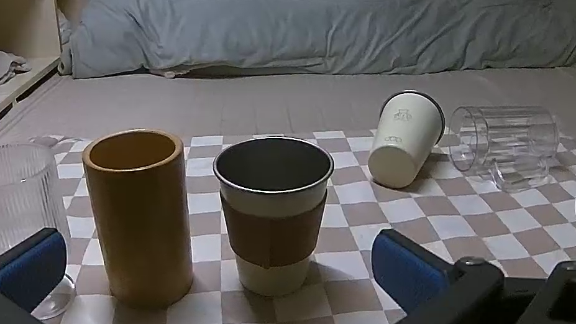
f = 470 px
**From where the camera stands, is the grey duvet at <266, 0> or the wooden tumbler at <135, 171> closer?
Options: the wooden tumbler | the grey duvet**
the wooden tumbler

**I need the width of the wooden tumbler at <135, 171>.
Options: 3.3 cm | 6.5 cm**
6.5 cm

